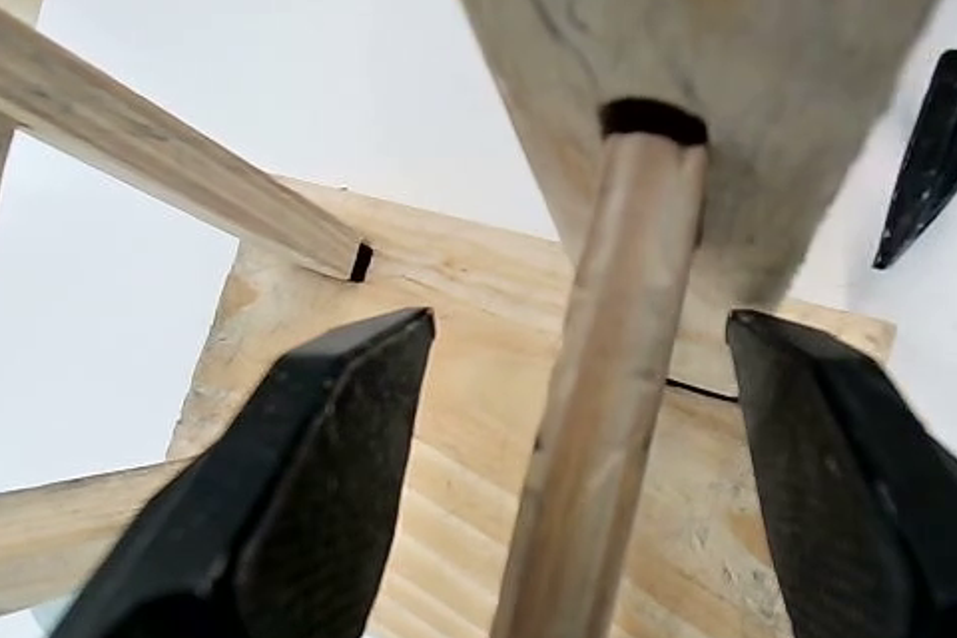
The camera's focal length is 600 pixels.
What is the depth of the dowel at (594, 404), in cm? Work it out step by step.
True size ≈ 1.2 cm
Opposite edges: (547, 395), (657, 418)
Size in the image = sqrt((657 - 547)^2 + (418 - 395)^2) = 112 px
Depth = focal length * true size / size in the image = 600 * 1.2 / 112 = 6.4 cm
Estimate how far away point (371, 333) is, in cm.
7.9
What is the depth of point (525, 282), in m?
0.195
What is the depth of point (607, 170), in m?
0.068
